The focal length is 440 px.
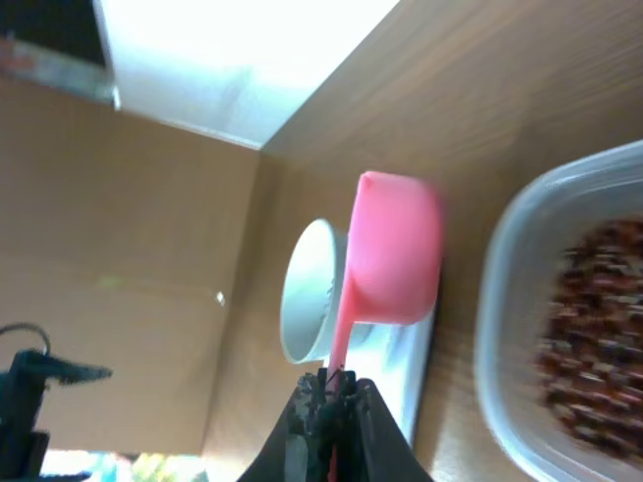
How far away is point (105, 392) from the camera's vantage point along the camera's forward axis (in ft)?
3.428

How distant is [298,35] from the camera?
656mm

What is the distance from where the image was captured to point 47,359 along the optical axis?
18.05 inches

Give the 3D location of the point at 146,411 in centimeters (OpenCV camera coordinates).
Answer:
(-42.5, 41.7, 108.1)

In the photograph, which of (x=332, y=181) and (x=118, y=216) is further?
(x=118, y=216)

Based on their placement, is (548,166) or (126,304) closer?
(548,166)

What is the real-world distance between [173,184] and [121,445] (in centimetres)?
64.2

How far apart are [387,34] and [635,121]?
39.8cm

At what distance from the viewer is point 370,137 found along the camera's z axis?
0.529 m

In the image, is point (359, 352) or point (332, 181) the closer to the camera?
point (359, 352)

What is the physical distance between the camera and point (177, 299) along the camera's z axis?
1.113 meters

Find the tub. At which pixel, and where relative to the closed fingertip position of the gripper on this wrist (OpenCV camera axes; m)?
(618, 308), offset (0.106, -0.009, 0.061)

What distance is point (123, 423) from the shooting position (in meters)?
1.061

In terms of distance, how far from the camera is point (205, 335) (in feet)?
3.722

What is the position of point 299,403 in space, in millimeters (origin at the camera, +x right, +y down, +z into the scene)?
(-4, 29, 77)

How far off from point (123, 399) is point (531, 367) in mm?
1098

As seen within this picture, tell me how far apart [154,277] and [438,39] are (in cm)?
90.3

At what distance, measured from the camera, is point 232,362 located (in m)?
0.981

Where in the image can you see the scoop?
(393,255)
